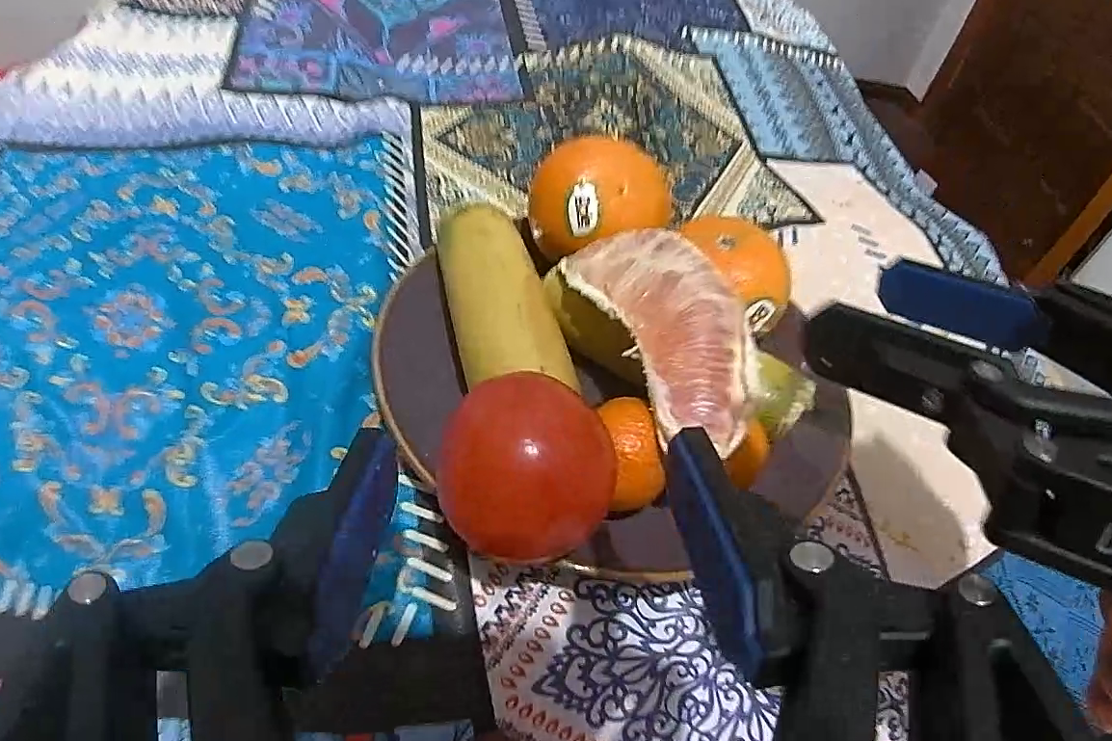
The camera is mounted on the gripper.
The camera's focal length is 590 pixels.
If the items were numbered upward starting from the bottom of the picture, which of the red tomato at pixel (x=524, y=466) or the peeled grapefruit wedge gets the larger number? The peeled grapefruit wedge.
A curtain is lowered over the photo from its top edge. Which of the peeled grapefruit wedge or the red tomato at pixel (x=524, y=466) gets covered first? The peeled grapefruit wedge.
